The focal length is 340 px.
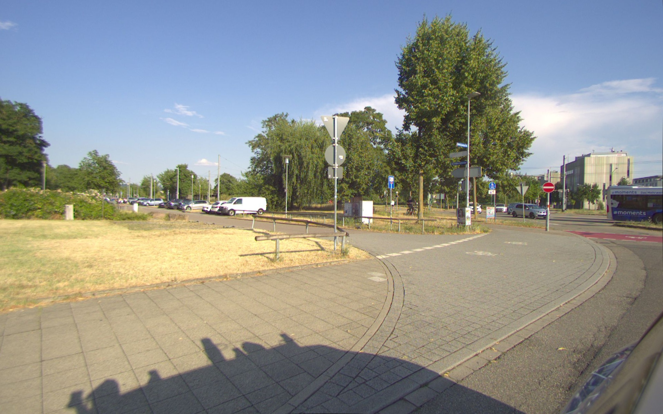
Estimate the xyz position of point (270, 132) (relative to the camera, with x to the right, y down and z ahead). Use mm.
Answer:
(-6627, -7988, 40212)

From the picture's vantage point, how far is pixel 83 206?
19.9 metres

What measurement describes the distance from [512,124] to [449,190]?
164 ft

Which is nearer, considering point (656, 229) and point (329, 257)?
point (329, 257)

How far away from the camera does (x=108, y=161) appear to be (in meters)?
34.4

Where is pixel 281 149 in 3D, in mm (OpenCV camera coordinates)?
(-5122, -5714, 38322)

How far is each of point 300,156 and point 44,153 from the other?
4974 centimetres

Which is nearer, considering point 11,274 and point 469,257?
point 11,274

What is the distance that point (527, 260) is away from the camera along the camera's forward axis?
8731 mm

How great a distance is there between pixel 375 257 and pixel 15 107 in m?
72.6

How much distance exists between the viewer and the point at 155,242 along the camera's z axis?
10.0 meters

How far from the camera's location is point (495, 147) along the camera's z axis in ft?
85.4

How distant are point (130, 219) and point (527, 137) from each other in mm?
30015

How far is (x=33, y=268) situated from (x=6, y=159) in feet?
224

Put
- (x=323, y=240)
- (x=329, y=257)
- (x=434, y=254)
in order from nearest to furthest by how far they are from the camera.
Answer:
(x=329, y=257), (x=434, y=254), (x=323, y=240)

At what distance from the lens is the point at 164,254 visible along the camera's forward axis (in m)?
7.81

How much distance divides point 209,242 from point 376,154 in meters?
37.3

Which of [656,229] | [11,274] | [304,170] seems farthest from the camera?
[304,170]

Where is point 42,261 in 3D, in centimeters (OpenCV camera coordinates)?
(-542, 107, 653)

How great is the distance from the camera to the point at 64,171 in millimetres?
61771

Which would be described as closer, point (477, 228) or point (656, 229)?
point (477, 228)

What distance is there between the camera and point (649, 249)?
1140 centimetres

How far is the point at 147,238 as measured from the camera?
11.2m
